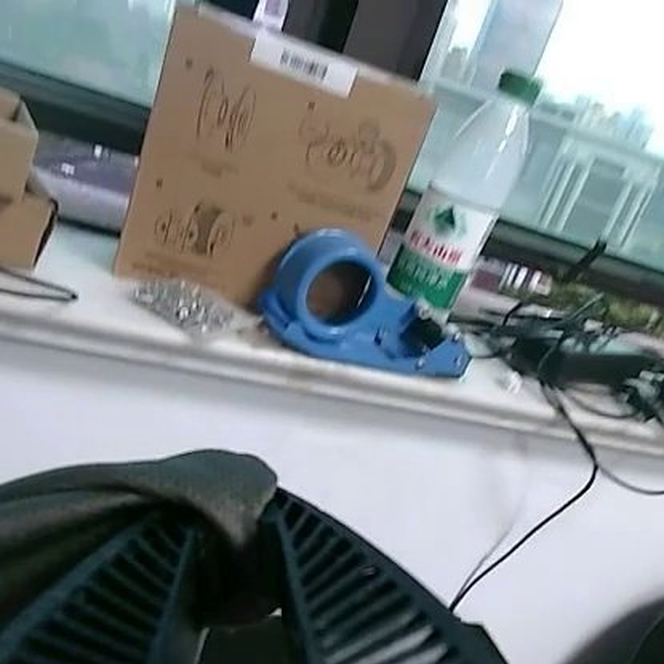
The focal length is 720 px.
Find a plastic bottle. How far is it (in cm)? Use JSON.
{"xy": [456, 199], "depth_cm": 58.3}
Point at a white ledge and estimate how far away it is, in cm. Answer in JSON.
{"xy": [13, 332], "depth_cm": 47.5}
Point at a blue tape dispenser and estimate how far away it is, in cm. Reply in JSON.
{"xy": [354, 304], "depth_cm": 58.0}
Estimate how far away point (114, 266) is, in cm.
54.2
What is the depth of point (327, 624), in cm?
9.4
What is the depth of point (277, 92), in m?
0.50
